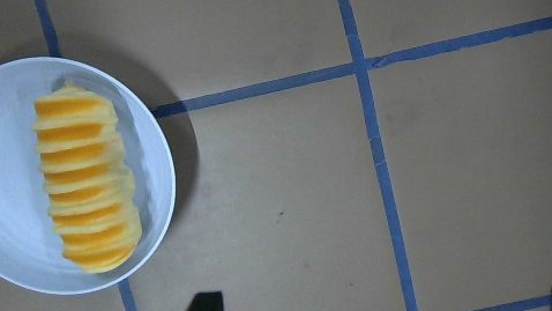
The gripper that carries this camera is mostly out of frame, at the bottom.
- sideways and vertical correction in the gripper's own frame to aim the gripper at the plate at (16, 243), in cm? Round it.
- Move the gripper 30 centimetres left and 9 centimetres down.
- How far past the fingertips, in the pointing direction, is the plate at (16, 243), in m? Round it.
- Approximately 0.30 metres.
